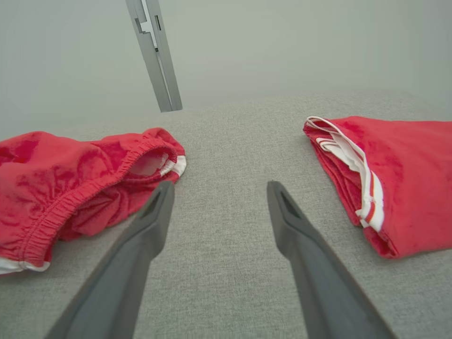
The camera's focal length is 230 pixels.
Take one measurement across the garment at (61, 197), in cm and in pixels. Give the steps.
Physical size ≈ 11.8 cm
Endpoints: (22, 135), (85, 234)
Apparent size = sqrt((85 - 22)^2 + (234 - 135)^2) = 117 px
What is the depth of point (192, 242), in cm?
20.7
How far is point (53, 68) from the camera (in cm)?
67.3
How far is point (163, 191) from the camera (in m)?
0.10
